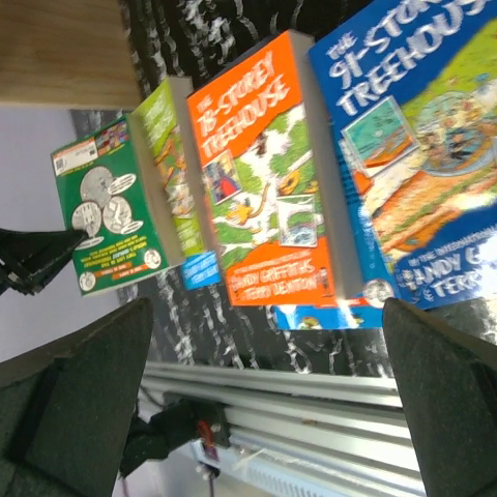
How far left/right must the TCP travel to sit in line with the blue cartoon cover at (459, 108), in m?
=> right: 0.112
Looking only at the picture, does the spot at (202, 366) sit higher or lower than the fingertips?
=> lower
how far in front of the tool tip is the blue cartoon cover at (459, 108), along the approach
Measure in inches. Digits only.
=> 5.3
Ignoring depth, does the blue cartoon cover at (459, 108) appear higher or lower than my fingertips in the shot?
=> higher
